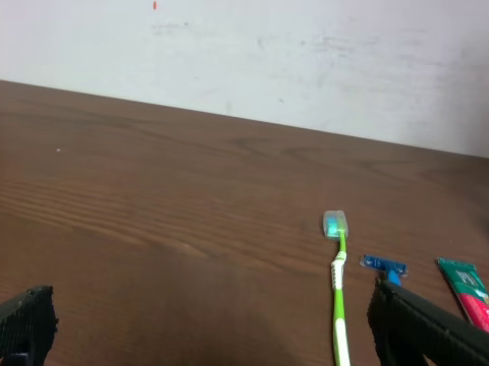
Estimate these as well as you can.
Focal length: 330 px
Is the toothbrush @ [336, 228] beyond where the jaws end up after a 30 cm advance along their pointing direction?
(A) No
(B) Yes
Answer: (A) No
left or right of the gripper, the toothpaste tube?
(A) right
(B) left
Answer: (A) right
As seen by the hand camera, should the hand move up or down to line up on the toothpaste tube?
(A) down
(B) up
Answer: (A) down
What forward distance along the approach axis separates the fingertips from the toothpaste tube?
(A) 7.1 cm
(B) 13.4 cm
(C) 25.3 cm
Answer: (B) 13.4 cm
Need the left-right offset of the toothbrush @ [336, 228] wrt the fingertips.
(A) 14.0 cm to the left
(B) 14.0 cm to the right
Answer: (B) 14.0 cm to the right
